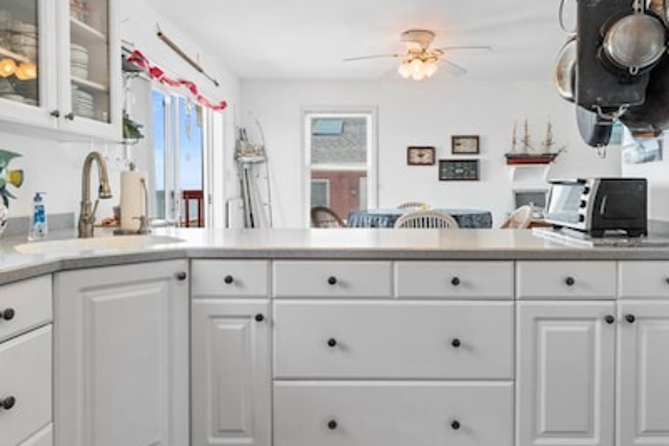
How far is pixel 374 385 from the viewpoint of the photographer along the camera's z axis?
79.0 inches

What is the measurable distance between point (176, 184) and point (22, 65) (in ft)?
8.90

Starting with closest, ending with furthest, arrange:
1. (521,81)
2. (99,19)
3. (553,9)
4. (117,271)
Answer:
(117,271) < (99,19) < (553,9) < (521,81)

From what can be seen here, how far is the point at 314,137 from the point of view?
6634mm

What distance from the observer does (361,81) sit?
20.8 feet

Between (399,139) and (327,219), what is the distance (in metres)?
1.31

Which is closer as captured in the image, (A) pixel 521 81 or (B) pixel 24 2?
(B) pixel 24 2

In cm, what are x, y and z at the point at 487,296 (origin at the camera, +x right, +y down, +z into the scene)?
(57, 27, 194)

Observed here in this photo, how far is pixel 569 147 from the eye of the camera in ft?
20.7

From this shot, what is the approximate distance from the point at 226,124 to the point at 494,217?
3.35m

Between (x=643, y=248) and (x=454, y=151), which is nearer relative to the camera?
(x=643, y=248)

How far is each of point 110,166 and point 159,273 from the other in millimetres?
1495

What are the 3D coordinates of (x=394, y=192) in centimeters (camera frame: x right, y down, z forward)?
(75, -38, 648)

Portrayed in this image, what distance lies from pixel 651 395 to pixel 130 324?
73.3 inches

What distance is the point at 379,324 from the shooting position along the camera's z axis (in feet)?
6.52

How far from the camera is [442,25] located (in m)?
4.06

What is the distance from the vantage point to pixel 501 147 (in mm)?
6349

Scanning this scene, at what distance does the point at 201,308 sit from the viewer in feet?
6.66

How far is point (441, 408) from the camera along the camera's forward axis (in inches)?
78.4

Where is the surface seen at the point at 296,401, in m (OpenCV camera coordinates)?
(-0.13, 0.65, 2.03)

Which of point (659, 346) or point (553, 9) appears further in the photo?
point (553, 9)

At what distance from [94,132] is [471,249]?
1671 millimetres

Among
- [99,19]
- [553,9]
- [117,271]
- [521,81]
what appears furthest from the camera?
[521,81]
